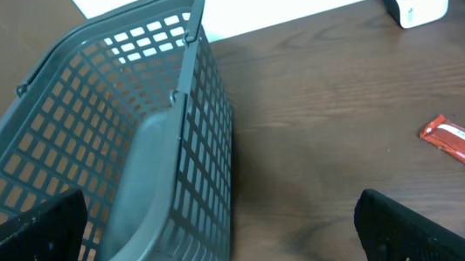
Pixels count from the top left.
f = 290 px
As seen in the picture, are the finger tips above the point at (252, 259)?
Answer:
yes
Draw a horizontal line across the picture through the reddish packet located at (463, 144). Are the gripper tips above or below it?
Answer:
below
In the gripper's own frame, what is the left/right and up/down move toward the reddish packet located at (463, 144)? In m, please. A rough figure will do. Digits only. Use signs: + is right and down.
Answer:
0.34, 0.15
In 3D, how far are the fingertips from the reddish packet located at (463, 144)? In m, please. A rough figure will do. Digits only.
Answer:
0.45
